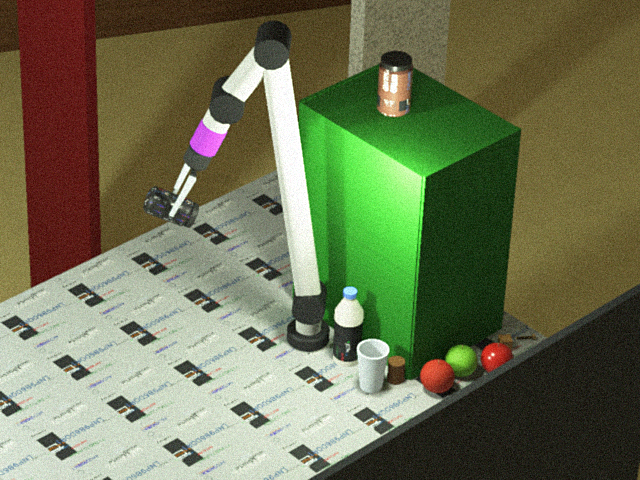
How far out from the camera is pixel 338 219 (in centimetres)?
533.7

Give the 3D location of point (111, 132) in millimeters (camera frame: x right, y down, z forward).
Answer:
(-704, -363, 7919)

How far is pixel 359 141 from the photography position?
16.952 feet

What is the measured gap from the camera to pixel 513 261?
738.7 cm

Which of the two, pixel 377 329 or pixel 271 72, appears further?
pixel 377 329

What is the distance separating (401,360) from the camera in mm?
5343

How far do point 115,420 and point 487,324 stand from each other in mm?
911

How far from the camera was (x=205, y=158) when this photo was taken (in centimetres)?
519.5

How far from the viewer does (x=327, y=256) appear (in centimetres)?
542.5

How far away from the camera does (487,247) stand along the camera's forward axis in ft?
17.52

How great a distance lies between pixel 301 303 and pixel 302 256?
4.89 inches

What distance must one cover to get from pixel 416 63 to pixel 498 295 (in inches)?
79.72

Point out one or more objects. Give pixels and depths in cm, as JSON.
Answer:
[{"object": "cylinder", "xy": [395, 370], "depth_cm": 533.2}]

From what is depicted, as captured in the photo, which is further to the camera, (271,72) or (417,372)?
(417,372)

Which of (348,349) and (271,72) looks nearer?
(271,72)

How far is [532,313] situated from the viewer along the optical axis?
23.519 feet

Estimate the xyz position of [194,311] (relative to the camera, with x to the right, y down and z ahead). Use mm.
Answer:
(-297, 169, 5558)

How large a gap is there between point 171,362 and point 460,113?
877 mm
